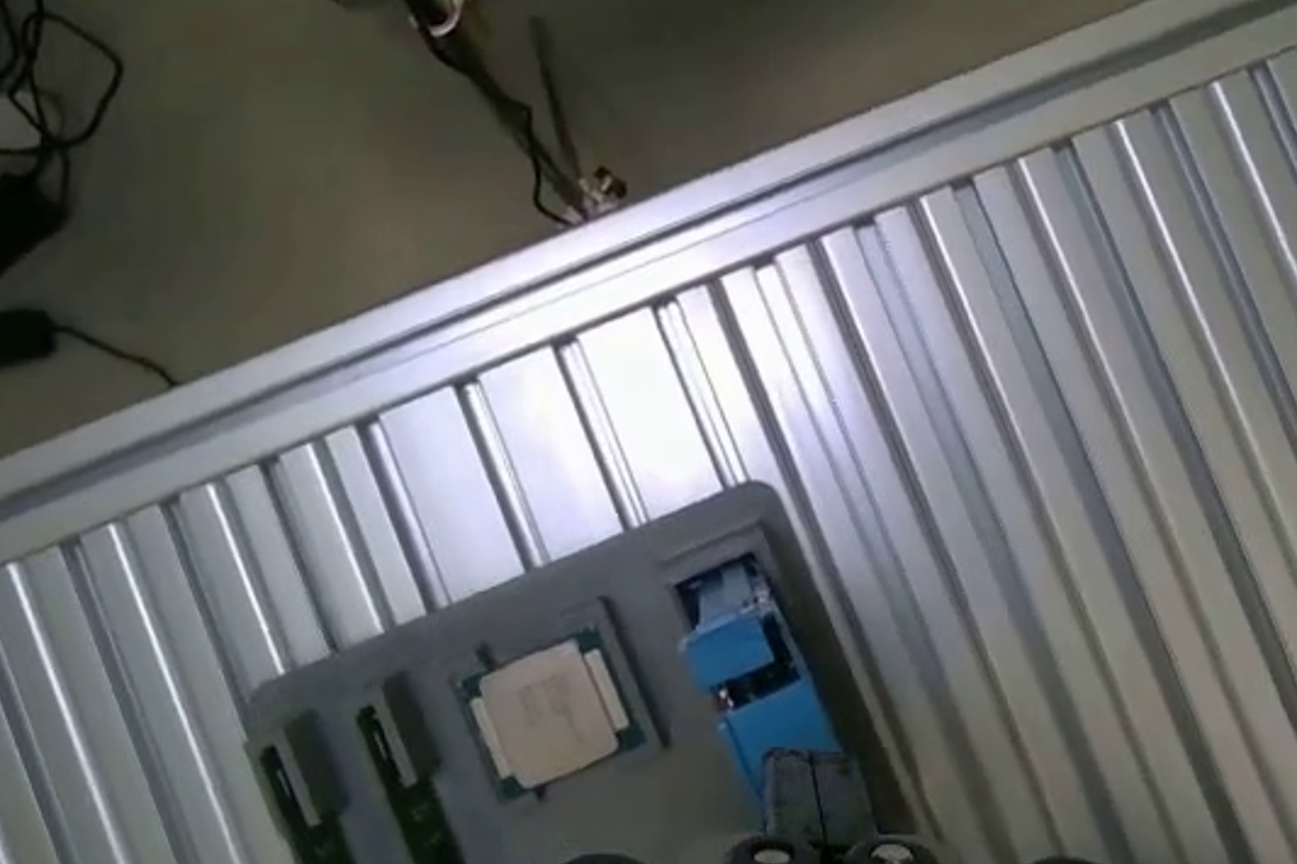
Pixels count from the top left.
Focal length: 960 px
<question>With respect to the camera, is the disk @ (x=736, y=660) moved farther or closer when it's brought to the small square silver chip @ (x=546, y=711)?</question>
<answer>farther</answer>
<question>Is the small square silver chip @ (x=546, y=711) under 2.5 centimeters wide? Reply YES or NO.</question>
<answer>NO</answer>
